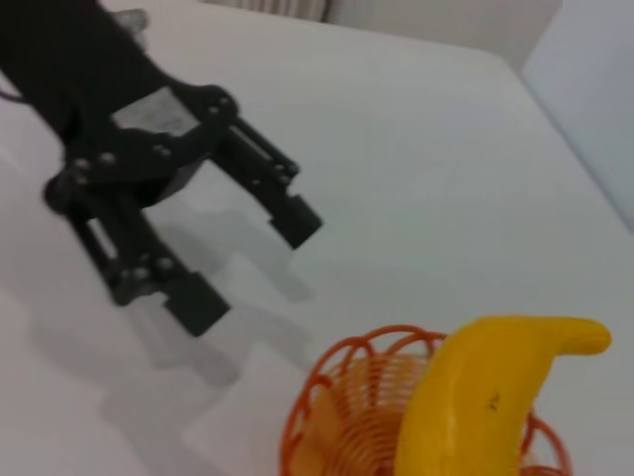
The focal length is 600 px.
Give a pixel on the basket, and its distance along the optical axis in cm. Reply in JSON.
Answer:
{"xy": [336, 416], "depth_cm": 25.1}

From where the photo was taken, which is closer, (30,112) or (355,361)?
(355,361)

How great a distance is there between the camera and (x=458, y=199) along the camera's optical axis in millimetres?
423

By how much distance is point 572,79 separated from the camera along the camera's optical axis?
21.15 inches

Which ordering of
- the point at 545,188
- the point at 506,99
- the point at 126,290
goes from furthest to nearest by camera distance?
the point at 506,99 > the point at 545,188 > the point at 126,290

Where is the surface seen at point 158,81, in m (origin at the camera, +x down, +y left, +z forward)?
(-0.056, 0.059, 0.215)

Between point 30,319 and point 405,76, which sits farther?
point 405,76

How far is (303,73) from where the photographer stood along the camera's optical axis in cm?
48.3

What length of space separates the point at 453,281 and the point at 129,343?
0.19 m

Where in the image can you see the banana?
(485, 407)

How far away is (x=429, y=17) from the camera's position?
109.9 cm

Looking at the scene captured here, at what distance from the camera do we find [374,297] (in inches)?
13.24

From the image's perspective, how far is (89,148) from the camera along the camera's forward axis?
0.20 m

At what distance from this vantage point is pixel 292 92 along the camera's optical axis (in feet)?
1.50

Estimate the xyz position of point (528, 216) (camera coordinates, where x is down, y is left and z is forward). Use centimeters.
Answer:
(-1.6, -14.7, 43.2)

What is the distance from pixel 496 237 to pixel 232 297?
19.2 centimetres

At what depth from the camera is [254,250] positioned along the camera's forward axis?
0.34 m

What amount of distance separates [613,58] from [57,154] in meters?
0.43

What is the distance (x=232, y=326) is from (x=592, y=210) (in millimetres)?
306
